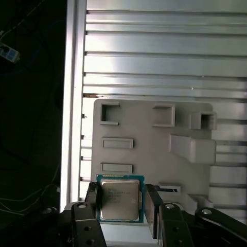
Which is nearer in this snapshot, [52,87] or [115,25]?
[115,25]

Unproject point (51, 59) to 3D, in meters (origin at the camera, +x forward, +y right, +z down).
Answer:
(1.222, -0.441, -0.390)

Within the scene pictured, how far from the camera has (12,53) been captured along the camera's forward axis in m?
1.207

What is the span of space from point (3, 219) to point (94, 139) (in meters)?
1.217

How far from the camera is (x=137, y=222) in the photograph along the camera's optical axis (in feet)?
0.509

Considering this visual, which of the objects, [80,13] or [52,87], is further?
[52,87]

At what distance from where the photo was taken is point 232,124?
38.5 cm

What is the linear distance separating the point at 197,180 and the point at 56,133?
0.997 m

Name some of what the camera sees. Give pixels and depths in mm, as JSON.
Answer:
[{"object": "ribbed metal counter", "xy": [155, 51], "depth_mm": 387}]

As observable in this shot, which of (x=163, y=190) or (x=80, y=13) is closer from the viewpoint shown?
(x=163, y=190)

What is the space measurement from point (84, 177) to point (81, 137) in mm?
78

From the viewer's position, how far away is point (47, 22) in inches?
48.26

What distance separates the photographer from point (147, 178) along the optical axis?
0.376m

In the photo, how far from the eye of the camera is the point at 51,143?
3.981ft

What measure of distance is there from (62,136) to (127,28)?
0.779 feet

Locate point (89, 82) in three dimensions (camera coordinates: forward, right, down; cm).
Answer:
(38.6, -6.4, -7.9)

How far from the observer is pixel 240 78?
1.269 feet

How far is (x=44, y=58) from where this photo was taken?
122.1cm
